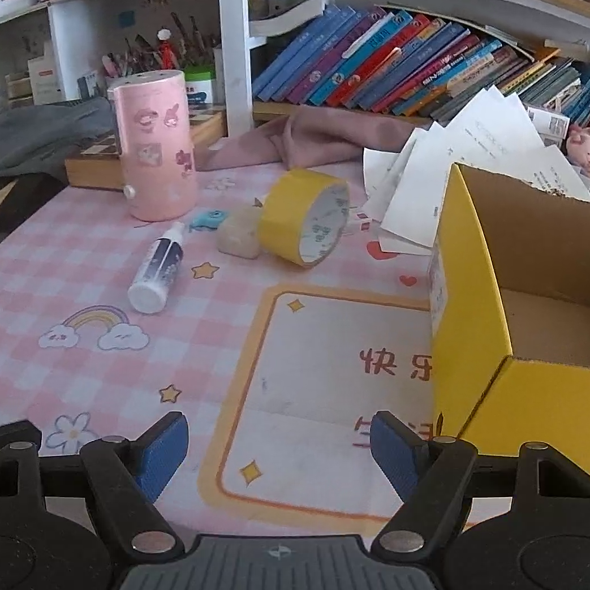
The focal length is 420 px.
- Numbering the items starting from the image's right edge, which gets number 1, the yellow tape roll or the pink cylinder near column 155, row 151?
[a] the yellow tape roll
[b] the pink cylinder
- a
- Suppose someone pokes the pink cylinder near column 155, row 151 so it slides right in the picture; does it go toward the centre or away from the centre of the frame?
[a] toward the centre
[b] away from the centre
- a
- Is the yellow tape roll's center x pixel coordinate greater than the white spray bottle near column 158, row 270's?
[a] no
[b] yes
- b
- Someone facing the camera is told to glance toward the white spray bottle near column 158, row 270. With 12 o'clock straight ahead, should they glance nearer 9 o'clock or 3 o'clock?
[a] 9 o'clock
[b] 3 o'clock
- b
